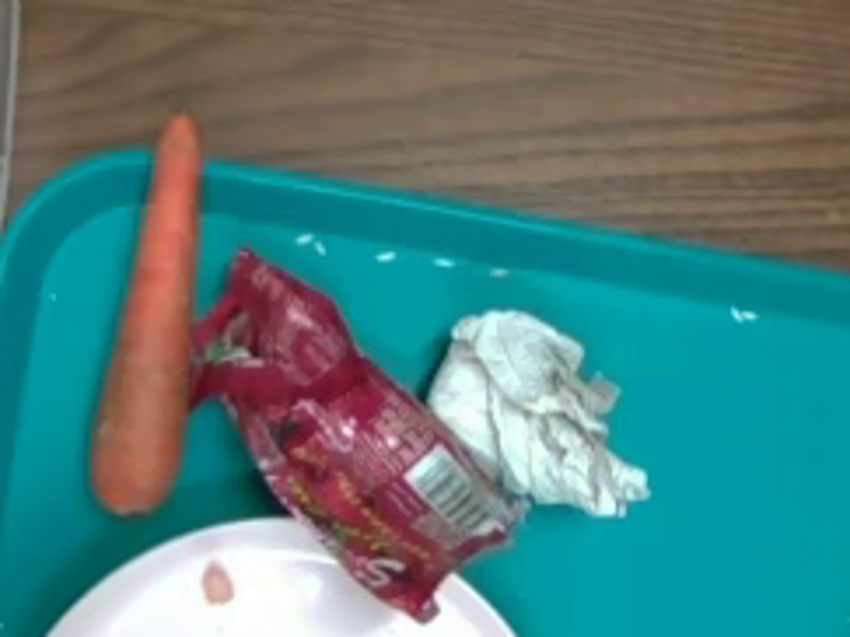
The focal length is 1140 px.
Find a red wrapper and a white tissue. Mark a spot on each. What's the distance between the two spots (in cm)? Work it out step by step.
Red wrapper: at (372, 474), depth: about 37.2 cm
White tissue: at (519, 407), depth: about 36.4 cm
Gap across the image: about 5.2 cm
Depth gap = 37.2 - 36.4 = 0.8 cm
Straight-line distance = sqrt(gap across the image^2 + depth gap^2) = sqrt(5.2^2 + 0.8^2) = 5.3 cm
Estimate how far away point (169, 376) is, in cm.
35.8
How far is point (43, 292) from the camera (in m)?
0.38
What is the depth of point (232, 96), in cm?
39.5
